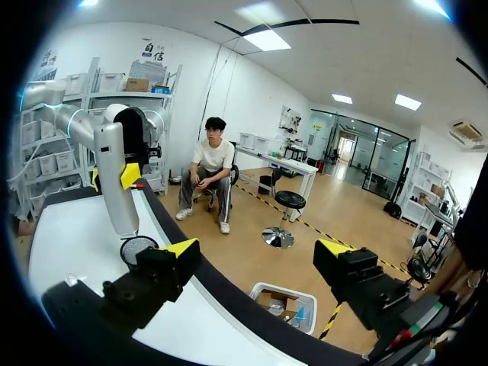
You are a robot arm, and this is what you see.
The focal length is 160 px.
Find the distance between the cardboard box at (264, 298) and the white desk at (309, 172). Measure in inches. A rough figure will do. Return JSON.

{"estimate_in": 60}

